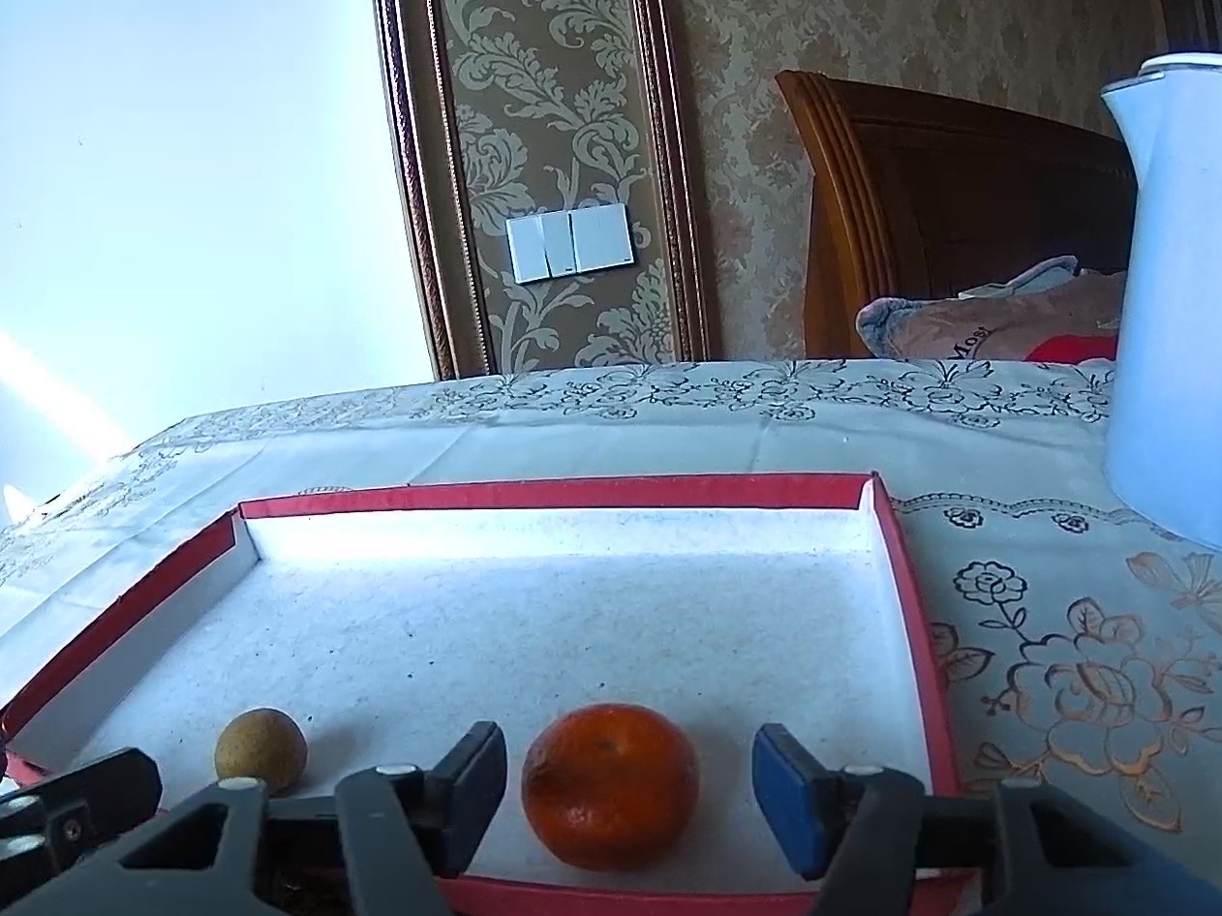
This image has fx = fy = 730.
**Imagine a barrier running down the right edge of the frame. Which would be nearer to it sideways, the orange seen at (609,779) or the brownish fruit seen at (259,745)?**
the orange

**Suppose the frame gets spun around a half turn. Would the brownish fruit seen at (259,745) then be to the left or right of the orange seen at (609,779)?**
right

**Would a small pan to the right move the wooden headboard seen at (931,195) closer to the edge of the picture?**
no

